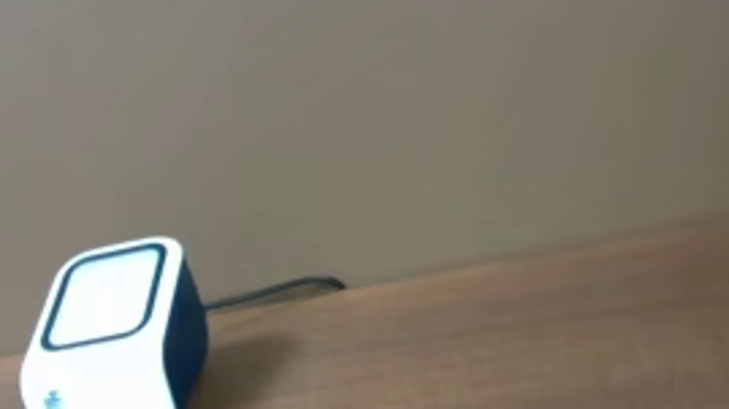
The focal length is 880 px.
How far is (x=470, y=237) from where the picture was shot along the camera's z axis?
63.1cm

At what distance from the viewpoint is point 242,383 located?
554mm

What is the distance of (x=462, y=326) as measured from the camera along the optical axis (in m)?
0.548

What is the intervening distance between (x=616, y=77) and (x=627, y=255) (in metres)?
0.118

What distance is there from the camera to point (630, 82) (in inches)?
22.82

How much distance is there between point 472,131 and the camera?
603mm

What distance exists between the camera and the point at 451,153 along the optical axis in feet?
2.003

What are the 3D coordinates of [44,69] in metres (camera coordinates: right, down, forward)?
(-0.215, -0.090, 0.616)

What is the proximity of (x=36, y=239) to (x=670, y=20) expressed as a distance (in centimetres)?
47.3

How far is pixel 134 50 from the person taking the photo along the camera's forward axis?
606 mm

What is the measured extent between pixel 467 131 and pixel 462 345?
0.156m

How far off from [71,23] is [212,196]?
0.479 feet

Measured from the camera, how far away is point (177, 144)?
2.062 feet

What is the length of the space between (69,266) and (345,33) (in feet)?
0.767

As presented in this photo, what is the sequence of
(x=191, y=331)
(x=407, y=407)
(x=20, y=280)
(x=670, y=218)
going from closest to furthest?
(x=407, y=407)
(x=191, y=331)
(x=670, y=218)
(x=20, y=280)

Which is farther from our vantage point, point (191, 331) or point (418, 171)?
point (418, 171)

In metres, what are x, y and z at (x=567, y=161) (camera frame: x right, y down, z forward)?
(0.140, -0.029, 0.604)

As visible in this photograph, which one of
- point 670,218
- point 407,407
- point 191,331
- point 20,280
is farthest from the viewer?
point 20,280

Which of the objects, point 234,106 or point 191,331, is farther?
point 234,106

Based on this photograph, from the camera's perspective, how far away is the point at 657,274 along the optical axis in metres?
0.547

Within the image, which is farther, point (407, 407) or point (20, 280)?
point (20, 280)

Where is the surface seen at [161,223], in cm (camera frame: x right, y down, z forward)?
(-14.8, 1.5, 65.3)

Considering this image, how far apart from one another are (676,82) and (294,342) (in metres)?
0.305
